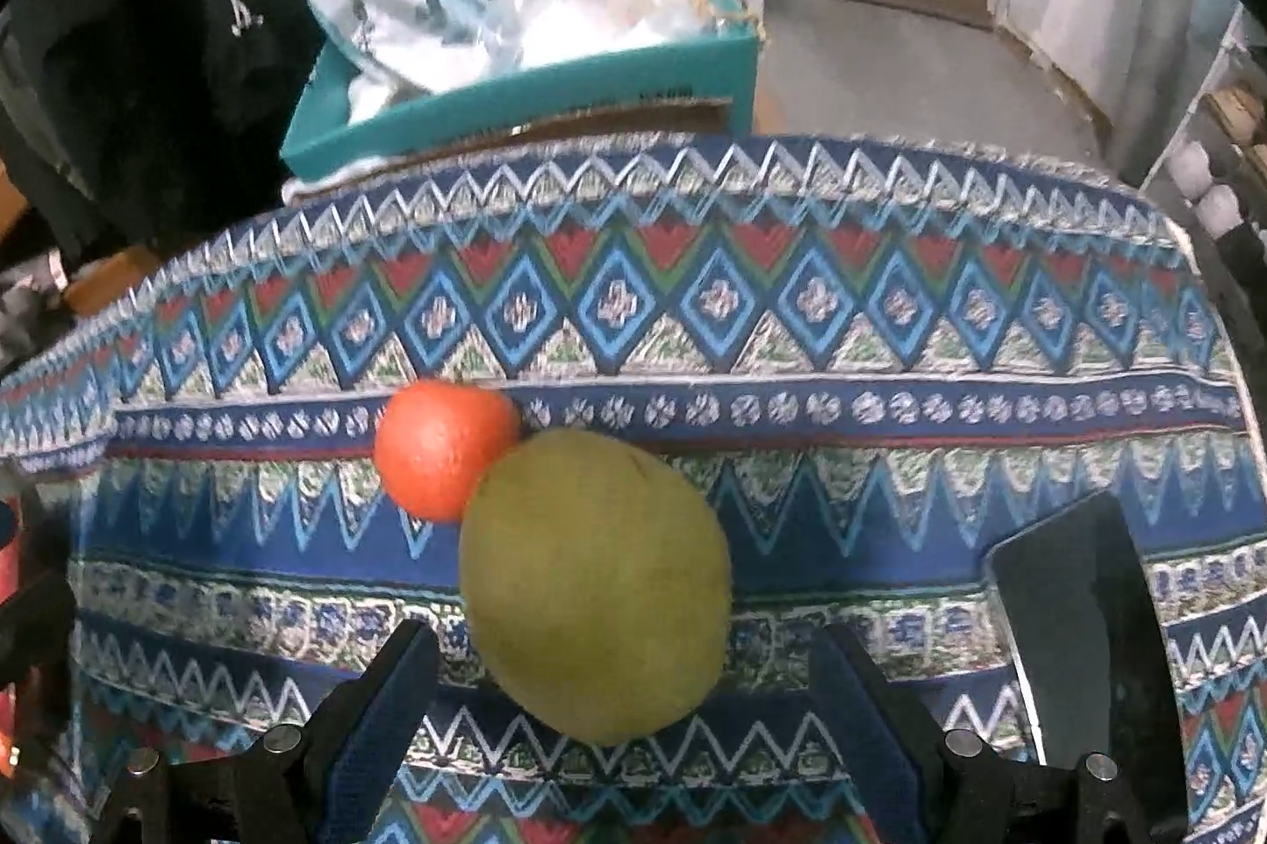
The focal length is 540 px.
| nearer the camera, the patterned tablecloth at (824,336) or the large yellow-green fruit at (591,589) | The large yellow-green fruit |
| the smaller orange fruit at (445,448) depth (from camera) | 6 inches |
